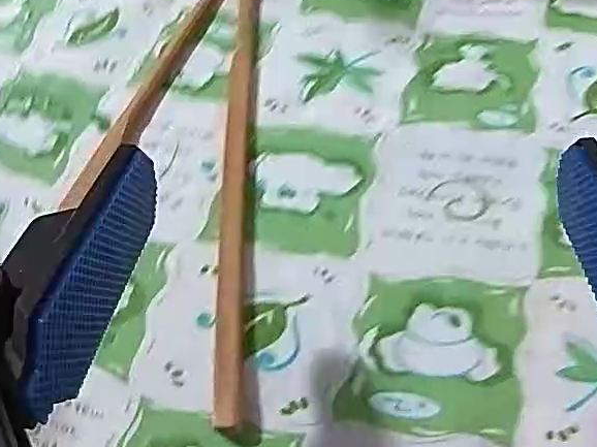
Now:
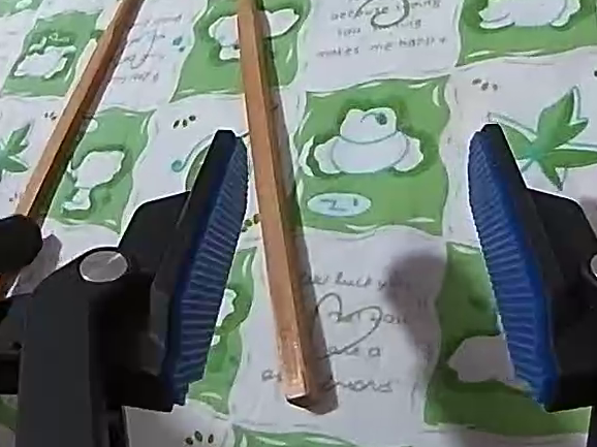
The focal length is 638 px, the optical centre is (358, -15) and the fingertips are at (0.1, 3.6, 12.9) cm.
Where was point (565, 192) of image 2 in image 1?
out of view
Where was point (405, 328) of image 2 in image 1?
out of view
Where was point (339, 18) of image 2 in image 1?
[408, 195]
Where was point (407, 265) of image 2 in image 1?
out of view
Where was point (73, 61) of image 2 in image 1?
[66, 144]
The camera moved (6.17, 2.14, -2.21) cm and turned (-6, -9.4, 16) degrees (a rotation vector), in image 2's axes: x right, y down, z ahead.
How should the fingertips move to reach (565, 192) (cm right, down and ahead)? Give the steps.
Match in image 1: out of view, so can't triangulate
Depth by eye ≈ 13.4 cm
Right of the camera ≈ 4.7 cm
Down from the camera ≈ 4.7 cm
From the fingertips = (right, down, depth) − fingertips = (4.7, 4.7, 13.4) − (0.1, 3.6, 12.9) = (4.6, 1.1, 0.5) cm
Between the fingers? maybe
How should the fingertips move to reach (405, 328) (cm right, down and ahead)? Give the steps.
Match in image 1: out of view, so can't triangulate
Depth by eye ≈ 12.5 cm
Right of the camera ≈ 1.0 cm
Down from the camera ≈ 7.5 cm
From the fingertips = (right, down, depth) − fingertips = (1.0, 7.5, 12.5) − (0.1, 3.6, 12.9) = (0.9, 3.9, -0.4) cm
Between the fingers? no
